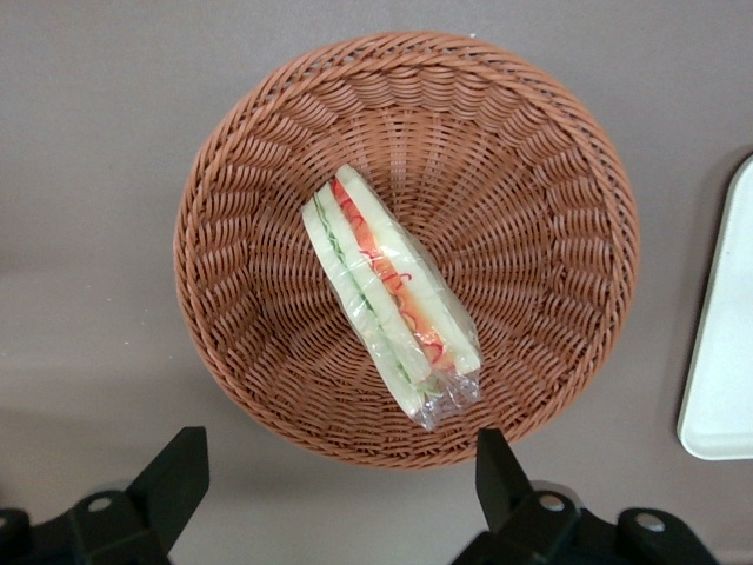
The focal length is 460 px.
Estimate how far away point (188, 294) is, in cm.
29.4
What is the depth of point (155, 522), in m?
0.11
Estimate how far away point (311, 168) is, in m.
0.30
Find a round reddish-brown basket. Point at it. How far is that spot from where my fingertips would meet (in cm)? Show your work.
Where the fingertips would meet: at (345, 434), depth ≈ 16.3 cm
Round reddish-brown basket: at (495, 167), depth ≈ 30.1 cm
Ahead = object depth − fingertip depth = 30.1 − 16.3 = 13.8 cm
Right of the fingertips ≈ 8.9 cm
Down from the fingertips ≈ -13.2 cm
Straight-line distance = √(ahead² + right² + down²) = √(13.8² + 8.9² + (-13.2)²) = 21.1 cm
